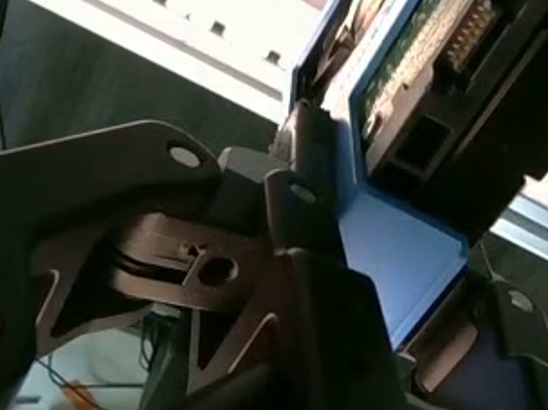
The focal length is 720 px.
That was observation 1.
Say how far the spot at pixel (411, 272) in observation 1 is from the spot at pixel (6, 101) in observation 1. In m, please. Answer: about 1.348 metres
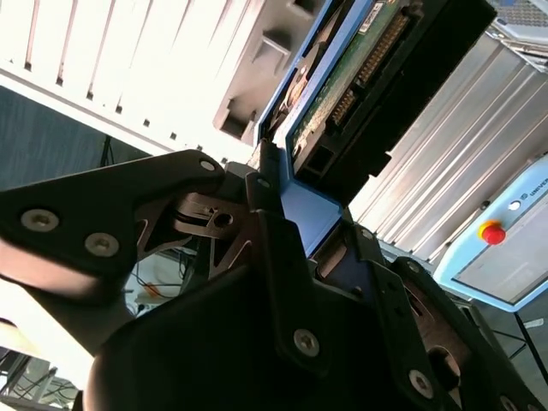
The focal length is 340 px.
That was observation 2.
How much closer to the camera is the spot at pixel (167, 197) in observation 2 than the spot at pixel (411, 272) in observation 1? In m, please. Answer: 0.038 metres
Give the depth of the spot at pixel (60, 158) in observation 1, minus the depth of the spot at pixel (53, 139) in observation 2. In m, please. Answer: -1.215 metres
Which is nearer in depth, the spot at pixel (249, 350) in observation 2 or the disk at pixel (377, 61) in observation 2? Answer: the spot at pixel (249, 350) in observation 2
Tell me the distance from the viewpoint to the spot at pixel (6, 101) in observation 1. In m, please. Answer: about 1.359 metres
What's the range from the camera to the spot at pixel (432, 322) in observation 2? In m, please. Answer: about 0.104 metres
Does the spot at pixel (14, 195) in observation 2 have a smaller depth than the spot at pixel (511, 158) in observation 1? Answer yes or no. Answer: yes
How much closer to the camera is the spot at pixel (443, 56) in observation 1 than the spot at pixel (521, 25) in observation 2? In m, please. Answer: 0.203 metres
